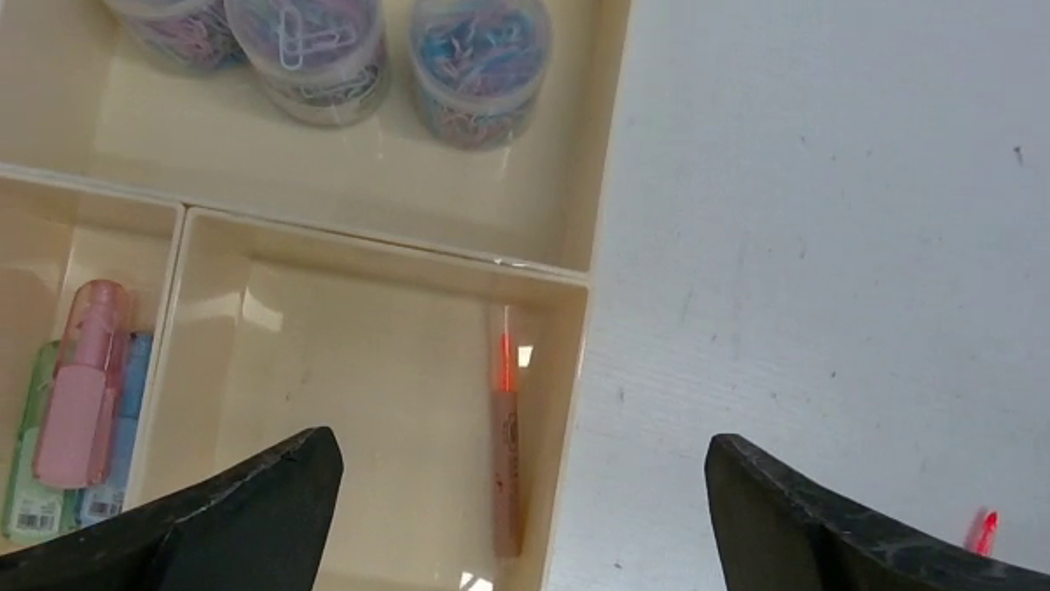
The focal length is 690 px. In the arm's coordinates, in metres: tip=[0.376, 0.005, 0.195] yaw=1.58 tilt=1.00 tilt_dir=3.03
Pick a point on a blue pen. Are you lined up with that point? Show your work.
Blue pen: at (100, 502)
Spot straight below the gripper: (468, 444)
Error right in the picture ≈ -0.152 m
Error up in the picture ≈ -0.025 m
Picture right, in the arm's axes = (cos(yaw), sin(yaw)) = (cos(1.58), sin(1.58)) = (-0.009, 1.000)
Picture up, in the arm's axes = (-sin(yaw), cos(yaw)) = (-1.000, -0.009)
Move = error right × picture right + error up × picture up = -0.152 × (-0.009, 1.000) + (-0.025) × (-1.000, -0.009) = (0.026, -0.152) m
Target = tip + move = (0.376, 0.005) + (0.026, -0.152) = (0.402, -0.147) m
Length of the move = √(0.026² + (-0.152)²) = 0.154 m
Lined up (within 0.02 m)? 0.154 ≥ 0.02, so no
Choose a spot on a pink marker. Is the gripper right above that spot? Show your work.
Pink marker: at (74, 450)
Spot straight below the gripper: (468, 444)
Error right in the picture ≈ -0.159 m
Error up in the picture ≈ -0.004 m
Picture right, in the arm's axes = (cos(yaw), sin(yaw)) = (cos(1.58), sin(1.58)) = (-0.009, 1.000)
Picture up, in the arm's axes = (-sin(yaw), cos(yaw)) = (-1.000, -0.009)
Move = error right × picture right + error up × picture up = -0.159 × (-0.009, 1.000) + (-0.004) × (-1.000, -0.009) = (0.005, -0.159) m
Target = tip + move = (0.376, 0.005) + (0.005, -0.159) = (0.381, -0.154) m
Length of the move = √(0.005² + (-0.159)²) = 0.159 m
Lined up (within 0.02 m)? 0.159 ≥ 0.02, so no
